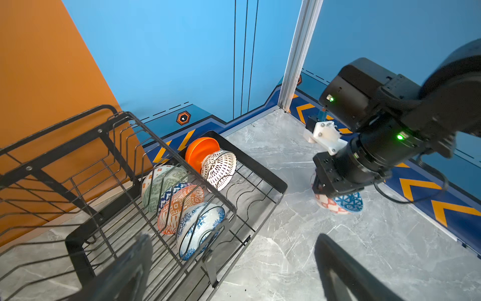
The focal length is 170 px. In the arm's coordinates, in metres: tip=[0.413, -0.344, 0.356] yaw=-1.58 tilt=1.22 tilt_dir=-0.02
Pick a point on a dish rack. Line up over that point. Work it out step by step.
Dish rack: at (81, 235)
Spot straight below the gripper: (226, 297)
Error right in the image ≈ -0.317 m
Error up in the image ≈ 0.095 m
Image right, in the arm's axes = (cos(yaw), sin(yaw)) = (cos(-1.58), sin(-1.58)) = (-0.009, -1.000)
Image up, in the arm's axes = (-sin(yaw), cos(yaw)) = (1.000, -0.009)
Move = error right * image right + error up * image up = -0.317 * (-0.009, -1.000) + 0.095 * (1.000, -0.009) = (0.098, 0.316) m
Target = tip + move = (0.413, -0.344) + (0.098, 0.316) = (0.511, -0.028) m
Length of the move = sqrt(0.098^2 + 0.316^2) = 0.331 m
Lined up to begin with (within 0.02 m)? 0.331 >= 0.02, so no
